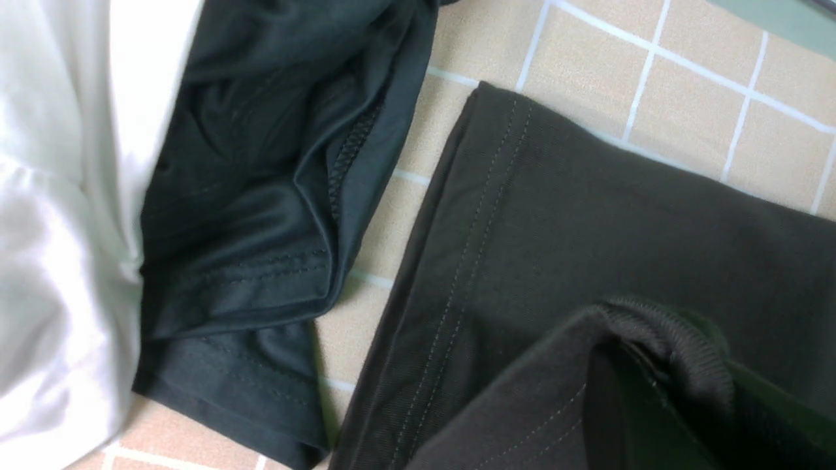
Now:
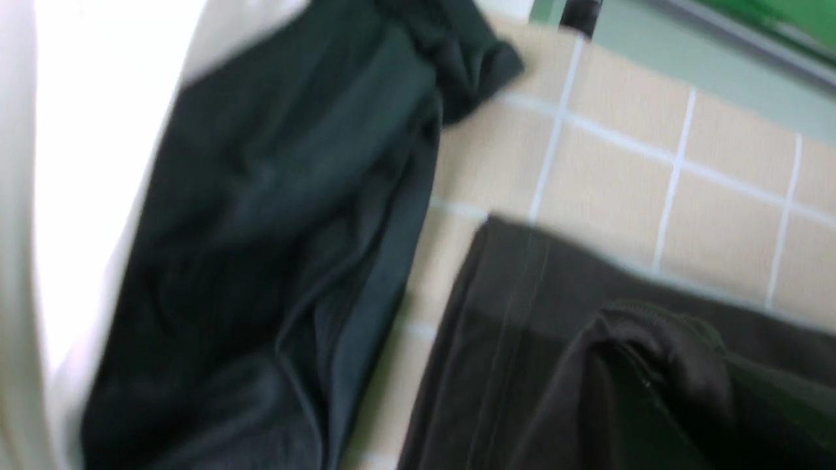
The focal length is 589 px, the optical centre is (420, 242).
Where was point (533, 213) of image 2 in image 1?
[520, 84]
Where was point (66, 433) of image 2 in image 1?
[133, 203]
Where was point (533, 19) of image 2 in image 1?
out of view
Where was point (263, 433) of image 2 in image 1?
[283, 248]
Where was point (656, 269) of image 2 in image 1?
[625, 140]
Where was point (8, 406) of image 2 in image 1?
[95, 169]
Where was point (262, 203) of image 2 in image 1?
[289, 31]
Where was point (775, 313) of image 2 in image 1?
[728, 188]
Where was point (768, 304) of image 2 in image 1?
[724, 177]
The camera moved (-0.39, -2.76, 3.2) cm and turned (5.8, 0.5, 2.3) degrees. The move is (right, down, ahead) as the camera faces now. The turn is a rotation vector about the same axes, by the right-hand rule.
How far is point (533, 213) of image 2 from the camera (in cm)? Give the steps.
Match in image 1: (520, 84)
Lens distortion: small
With the camera's turn undone = (520, 84) rotated by (-5.8, -0.5, -2.3) degrees = (508, 143)
Shift in y = 143 - 213 = -70 px
Pixels from centre = 143 - 242 = -99 px
Depth = (focal length * move down - pixels from centre * move ahead) / shift = (589 * (-2.76) - (-99) * 3.2) / (-70) = (-1625.64 - (-316.8)) / (-70) = -1308.84 / (-70) = 18.7 cm
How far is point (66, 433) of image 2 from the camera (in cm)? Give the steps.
Match in image 1: (133, 203)
Lens distortion: small
With the camera's turn undone = (133, 203) rotated by (-5.8, -0.5, -2.3) degrees = (127, 274)
Shift in y = 274 - 433 = -159 px
Pixels from centre = 274 - 242 = 32 px
Depth = (focal length * move down - pixels from centre * move ahead) / shift = (589 * (-2.76) - 32 * 3.2) / (-159) = (-1625.64 - 102.4) / (-159) = -1728.04 / (-159) = 10.9 cm
